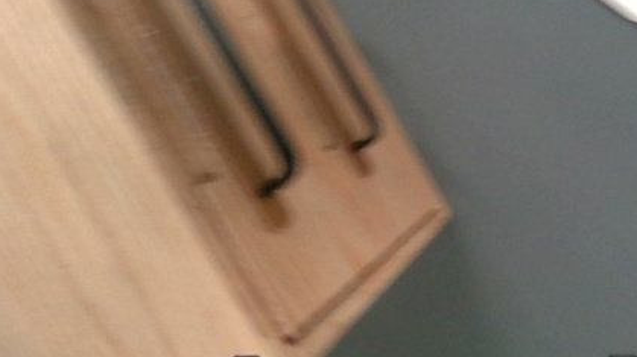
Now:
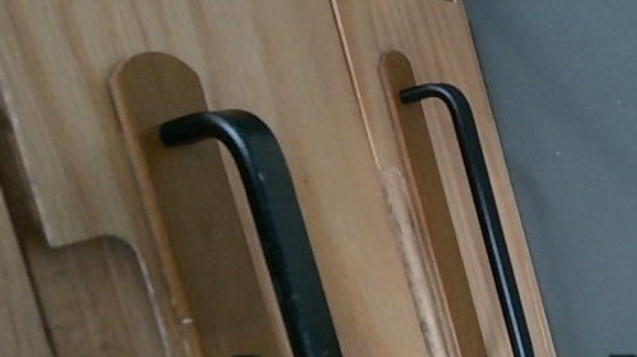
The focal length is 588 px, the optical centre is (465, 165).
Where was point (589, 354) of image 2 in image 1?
[442, 157]
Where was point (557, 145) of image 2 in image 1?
[376, 18]
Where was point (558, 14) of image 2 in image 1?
out of view
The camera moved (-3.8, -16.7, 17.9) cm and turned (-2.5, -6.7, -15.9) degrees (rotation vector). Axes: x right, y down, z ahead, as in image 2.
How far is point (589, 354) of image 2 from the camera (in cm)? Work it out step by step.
Same point in image 1: (442, 157)
Lens distortion: small
With the camera's turn undone = (442, 157) rotated by (2.5, 6.7, 15.9) degrees = (517, 135)
Parallax in y = 135 − 354 = -219 px
Pixels from centre = 135 − 165 = -30 px
Depth = (focal length × move down − pixels from centre × move ahead) ÷ parallax = (588 × (-16.7) − (-30) × 17.9) ÷ (-219) = (-9819.6 − (-537)) ÷ (-219) = -9282.6 ÷ (-219) = 42.4 cm
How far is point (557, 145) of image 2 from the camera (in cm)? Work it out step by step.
Same point in image 1: (376, 18)
Lens distortion: small
With the camera's turn undone = (376, 18) rotated by (2.5, 6.7, 15.9) degrees = (491, -18)
Parallax in y = -18 − 145 = -163 px
Pixels from centre = -18 − 165 = -183 px
Depth = (focal length × move down − pixels from centre × move ahead) ÷ parallax = (588 × (-16.7) − (-183) × 17.9) ÷ (-163) = (-9819.6 − (-3275.7)) ÷ (-163) = -6543.9 ÷ (-163) = 40.1 cm
